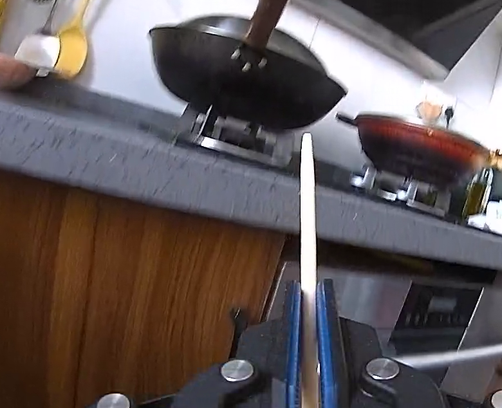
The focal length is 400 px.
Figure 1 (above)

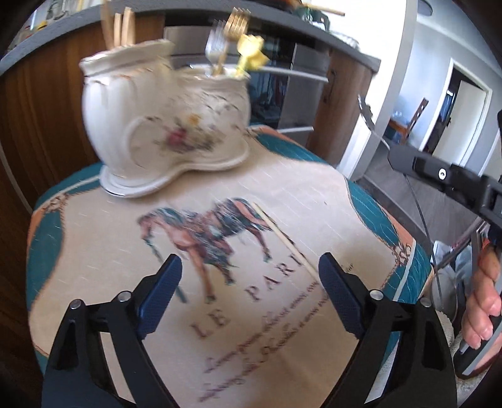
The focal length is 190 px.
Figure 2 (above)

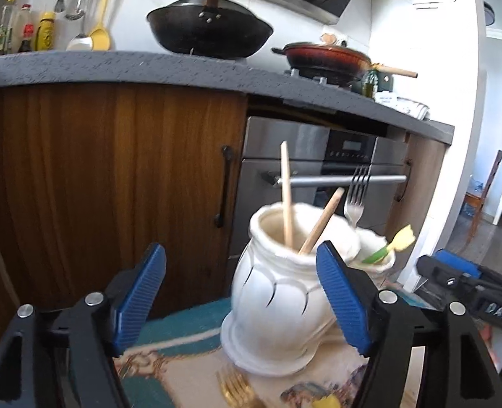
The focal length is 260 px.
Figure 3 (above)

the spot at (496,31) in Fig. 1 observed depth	120.6 centimetres
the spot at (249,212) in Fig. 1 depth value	34.4 centimetres
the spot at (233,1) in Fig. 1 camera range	86.4 centimetres
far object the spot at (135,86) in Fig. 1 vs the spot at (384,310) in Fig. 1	the spot at (135,86) in Fig. 1
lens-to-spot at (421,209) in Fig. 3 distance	97.8 centimetres
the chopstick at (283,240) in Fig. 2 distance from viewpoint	17.4 centimetres
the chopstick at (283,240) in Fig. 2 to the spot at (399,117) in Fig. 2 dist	346.6 centimetres
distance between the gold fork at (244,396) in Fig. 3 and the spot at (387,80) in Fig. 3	134.8 centimetres
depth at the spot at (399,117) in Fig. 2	217.2 centimetres
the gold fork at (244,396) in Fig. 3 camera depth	18.9 centimetres
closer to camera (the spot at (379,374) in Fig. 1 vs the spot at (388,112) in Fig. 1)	the spot at (379,374) in Fig. 1
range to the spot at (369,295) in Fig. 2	6.5 centimetres
